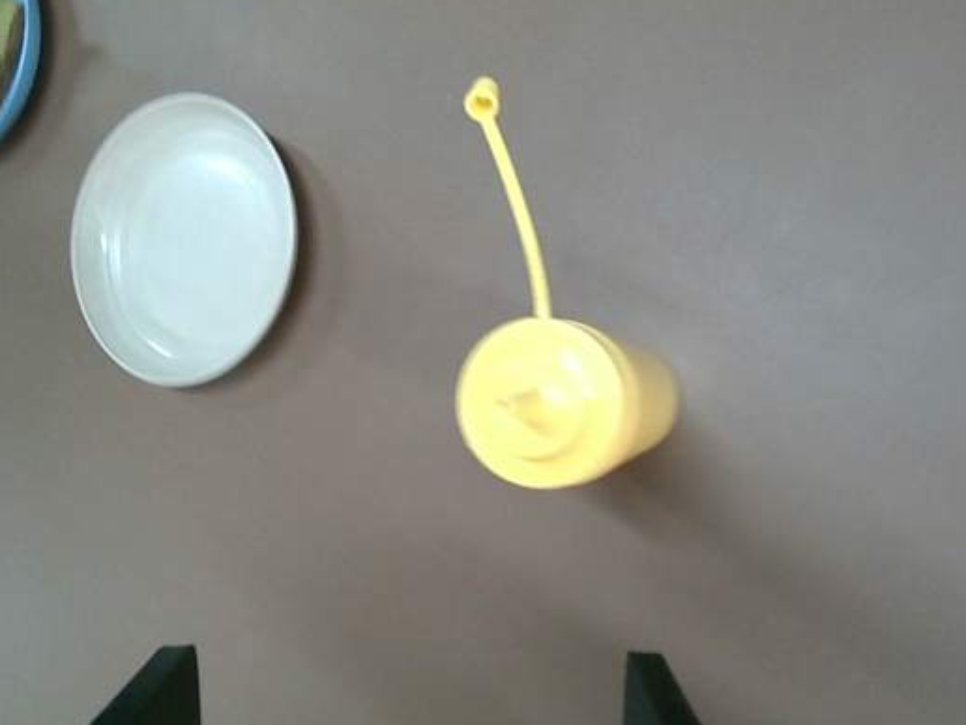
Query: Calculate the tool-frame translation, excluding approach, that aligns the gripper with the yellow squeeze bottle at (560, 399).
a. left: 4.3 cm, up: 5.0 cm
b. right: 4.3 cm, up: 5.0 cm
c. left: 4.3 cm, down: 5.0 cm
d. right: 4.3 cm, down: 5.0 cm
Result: b. right: 4.3 cm, up: 5.0 cm
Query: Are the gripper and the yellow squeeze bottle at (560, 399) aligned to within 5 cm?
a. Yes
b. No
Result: b. No
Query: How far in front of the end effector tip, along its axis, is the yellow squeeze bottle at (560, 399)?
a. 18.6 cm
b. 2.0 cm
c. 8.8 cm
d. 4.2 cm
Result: c. 8.8 cm
